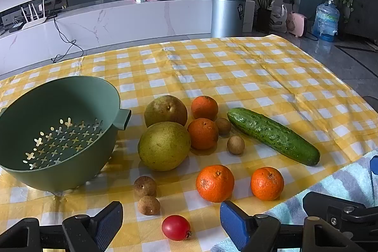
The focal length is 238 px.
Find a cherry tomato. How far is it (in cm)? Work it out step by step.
Pixel: (176, 227)
Endpoints: (161, 229), (190, 226)
Size in pixels = sqrt((190 - 161)^2 + (229 - 226)^2) = 29 px
Physical size ≈ 3.1 cm
Depth = focal length * physical size / size in pixels = 238 * 3.1 / 29 = 25.4 cm
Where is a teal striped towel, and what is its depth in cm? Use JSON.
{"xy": [360, 178], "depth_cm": 18.3}
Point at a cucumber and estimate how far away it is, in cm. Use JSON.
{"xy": [272, 135], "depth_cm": 32.4}
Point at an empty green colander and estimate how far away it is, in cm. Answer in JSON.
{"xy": [55, 140], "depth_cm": 36.6}
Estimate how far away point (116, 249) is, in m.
0.244
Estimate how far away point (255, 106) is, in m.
0.417
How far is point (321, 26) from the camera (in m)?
1.877
